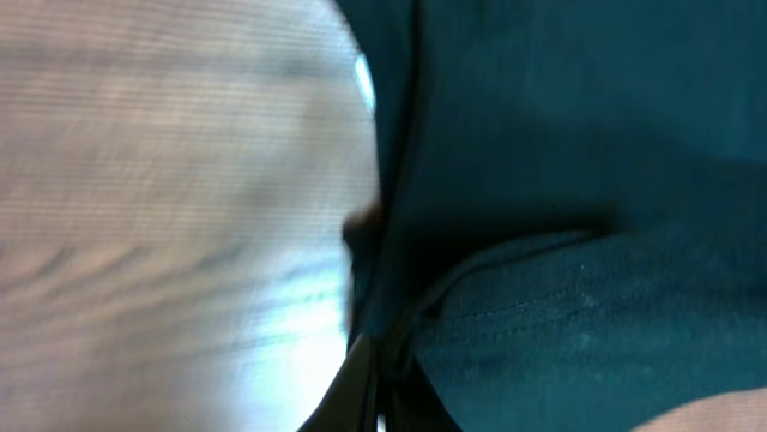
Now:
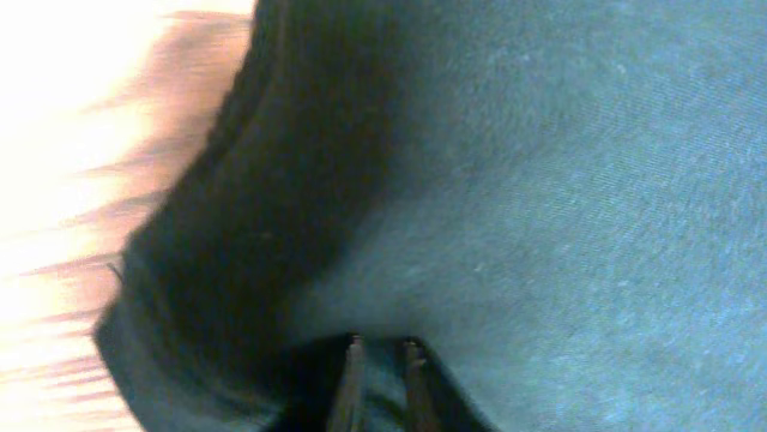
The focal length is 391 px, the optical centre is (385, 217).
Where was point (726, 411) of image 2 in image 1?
out of view
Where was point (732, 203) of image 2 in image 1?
out of view
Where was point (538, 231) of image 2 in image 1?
out of view
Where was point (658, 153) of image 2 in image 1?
out of view
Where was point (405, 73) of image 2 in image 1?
out of view
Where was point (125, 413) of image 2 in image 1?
out of view
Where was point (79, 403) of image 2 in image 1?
out of view
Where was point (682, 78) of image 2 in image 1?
out of view
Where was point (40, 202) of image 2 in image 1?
out of view
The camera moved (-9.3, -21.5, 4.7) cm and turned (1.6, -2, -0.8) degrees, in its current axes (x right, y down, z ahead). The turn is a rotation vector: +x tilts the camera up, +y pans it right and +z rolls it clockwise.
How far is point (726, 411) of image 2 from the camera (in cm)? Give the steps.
Same point in image 1: out of view, so can't triangulate
Estimated depth ~ 11.5 cm
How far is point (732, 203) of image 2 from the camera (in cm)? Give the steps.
Same point in image 1: out of view, so can't triangulate
Estimated depth ~ 9.4 cm
